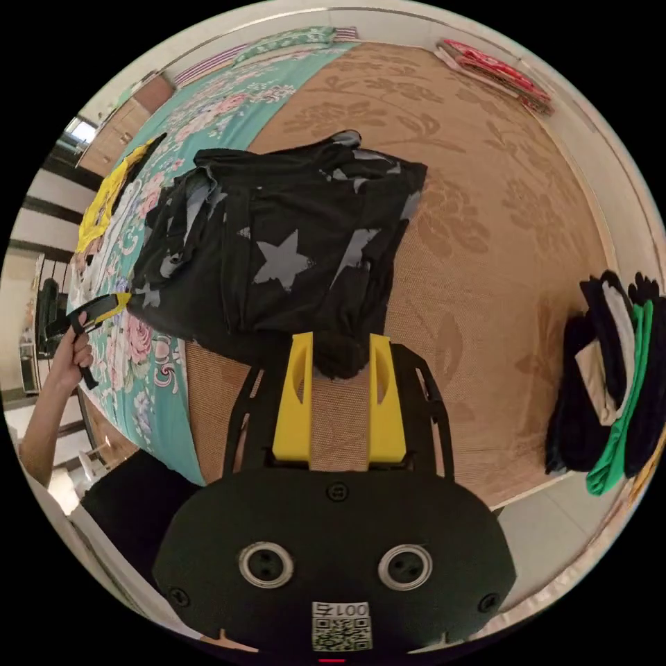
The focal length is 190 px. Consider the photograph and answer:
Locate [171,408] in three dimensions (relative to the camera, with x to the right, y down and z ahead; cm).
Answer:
(-24.2, 10.2, 21.6)

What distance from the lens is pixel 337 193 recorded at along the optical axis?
193mm

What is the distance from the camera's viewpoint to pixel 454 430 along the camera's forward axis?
0.656ft

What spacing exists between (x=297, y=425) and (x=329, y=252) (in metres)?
0.18

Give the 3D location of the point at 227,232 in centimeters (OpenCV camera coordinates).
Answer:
(-13.1, -13.1, 19.6)

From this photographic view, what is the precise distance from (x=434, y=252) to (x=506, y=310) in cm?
12.4

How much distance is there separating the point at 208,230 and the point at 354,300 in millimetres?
213

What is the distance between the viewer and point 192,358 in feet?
0.74

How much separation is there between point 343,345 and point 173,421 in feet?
0.90

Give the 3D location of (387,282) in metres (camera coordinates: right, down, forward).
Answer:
(0.057, -0.063, 0.205)

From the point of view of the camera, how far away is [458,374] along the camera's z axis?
0.667ft

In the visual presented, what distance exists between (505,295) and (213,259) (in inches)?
14.76

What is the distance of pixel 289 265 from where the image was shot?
197 millimetres

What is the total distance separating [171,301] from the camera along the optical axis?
0.20 metres

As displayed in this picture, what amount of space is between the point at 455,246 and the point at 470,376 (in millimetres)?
161

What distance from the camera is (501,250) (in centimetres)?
19.3

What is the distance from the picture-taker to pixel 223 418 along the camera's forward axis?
0.695 ft

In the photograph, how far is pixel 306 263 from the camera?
0.643 feet
